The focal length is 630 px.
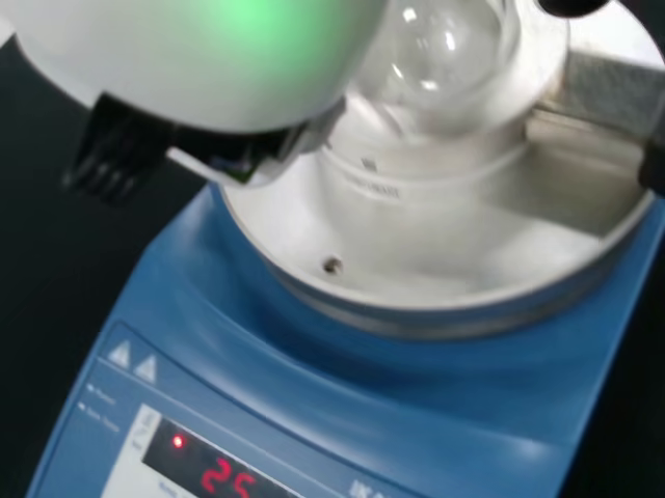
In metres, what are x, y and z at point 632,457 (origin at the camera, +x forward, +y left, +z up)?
(0.224, -0.104, -0.073)

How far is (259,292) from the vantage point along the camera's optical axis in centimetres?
21.5

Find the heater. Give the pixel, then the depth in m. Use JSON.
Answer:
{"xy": [259, 363], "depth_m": 0.203}

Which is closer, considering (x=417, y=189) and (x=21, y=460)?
(x=417, y=189)

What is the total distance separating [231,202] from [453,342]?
3.19 inches

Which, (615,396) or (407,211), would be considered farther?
(615,396)

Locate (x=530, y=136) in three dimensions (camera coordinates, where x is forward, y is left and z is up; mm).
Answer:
(172, -53, 31)

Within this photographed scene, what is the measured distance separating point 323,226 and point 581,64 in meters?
0.08

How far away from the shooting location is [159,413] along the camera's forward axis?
212 mm

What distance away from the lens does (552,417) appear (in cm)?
17.9

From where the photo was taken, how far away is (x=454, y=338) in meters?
0.19

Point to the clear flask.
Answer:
(447, 52)

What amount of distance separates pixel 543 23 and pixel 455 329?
0.09 m

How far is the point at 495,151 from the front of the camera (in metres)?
0.17

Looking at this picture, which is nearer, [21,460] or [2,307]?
[21,460]

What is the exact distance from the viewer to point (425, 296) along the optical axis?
16.9cm

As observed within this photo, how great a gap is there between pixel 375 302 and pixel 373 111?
0.05 metres

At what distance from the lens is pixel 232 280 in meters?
0.22

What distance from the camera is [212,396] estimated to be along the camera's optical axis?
0.679 feet
